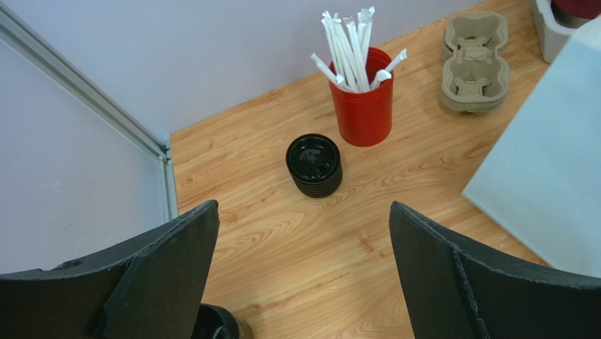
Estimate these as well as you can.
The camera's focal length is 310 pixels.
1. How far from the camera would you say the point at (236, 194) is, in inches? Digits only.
24.0
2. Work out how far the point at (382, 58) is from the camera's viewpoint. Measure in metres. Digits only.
0.502
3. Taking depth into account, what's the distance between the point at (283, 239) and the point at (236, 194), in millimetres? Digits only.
139
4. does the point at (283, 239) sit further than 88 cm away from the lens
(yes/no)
No.
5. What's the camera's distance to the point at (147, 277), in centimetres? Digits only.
8.2
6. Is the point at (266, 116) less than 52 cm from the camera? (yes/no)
No.
